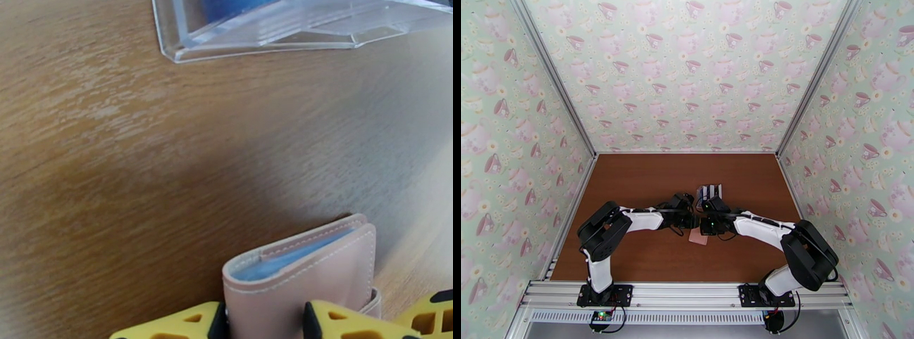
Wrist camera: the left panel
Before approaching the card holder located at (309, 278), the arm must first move one centimetre to the right and one centimetre up.
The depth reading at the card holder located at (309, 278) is nine centimetres.
